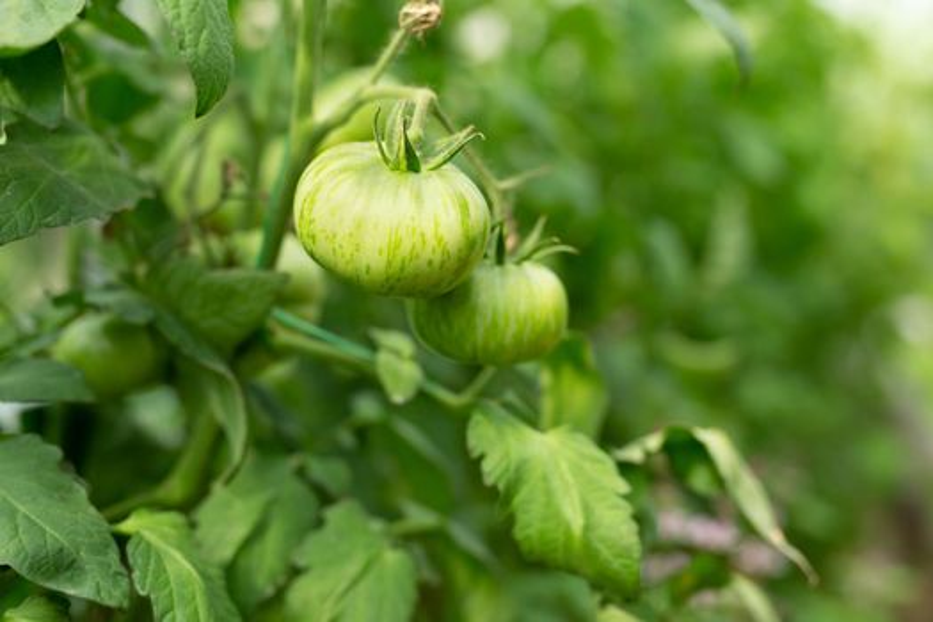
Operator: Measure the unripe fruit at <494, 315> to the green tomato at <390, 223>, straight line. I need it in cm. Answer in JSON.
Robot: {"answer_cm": 6.9}
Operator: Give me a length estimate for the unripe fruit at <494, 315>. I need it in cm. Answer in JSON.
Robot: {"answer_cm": 4.9}
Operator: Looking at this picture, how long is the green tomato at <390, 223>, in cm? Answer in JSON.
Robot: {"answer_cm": 5.7}
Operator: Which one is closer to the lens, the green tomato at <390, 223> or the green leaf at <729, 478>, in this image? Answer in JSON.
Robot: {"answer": "green tomato"}
